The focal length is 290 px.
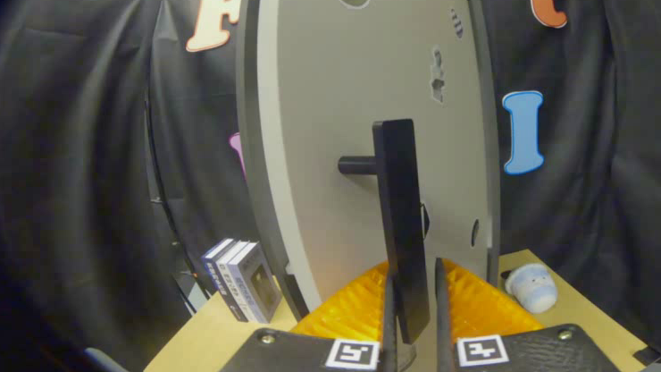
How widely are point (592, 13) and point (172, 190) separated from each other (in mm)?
1561

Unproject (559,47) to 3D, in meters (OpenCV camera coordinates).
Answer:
(0.673, -0.480, 0.590)

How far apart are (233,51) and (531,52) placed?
0.88 metres

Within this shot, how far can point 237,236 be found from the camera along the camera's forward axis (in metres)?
0.88

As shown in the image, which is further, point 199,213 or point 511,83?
point 199,213

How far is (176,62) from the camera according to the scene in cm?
76.7

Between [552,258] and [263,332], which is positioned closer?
[263,332]

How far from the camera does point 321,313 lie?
0.10 m

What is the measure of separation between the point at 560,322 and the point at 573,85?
79.8 centimetres

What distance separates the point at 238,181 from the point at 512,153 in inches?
31.79

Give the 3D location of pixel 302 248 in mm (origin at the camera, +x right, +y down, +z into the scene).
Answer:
(-13, 29, 120)

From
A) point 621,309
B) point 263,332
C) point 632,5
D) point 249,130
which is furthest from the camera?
point 621,309

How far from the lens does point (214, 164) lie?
83.0cm

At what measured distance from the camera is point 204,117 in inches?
31.40

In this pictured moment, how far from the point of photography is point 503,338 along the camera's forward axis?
63mm

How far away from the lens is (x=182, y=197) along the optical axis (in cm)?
87.1

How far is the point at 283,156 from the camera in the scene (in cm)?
11.2

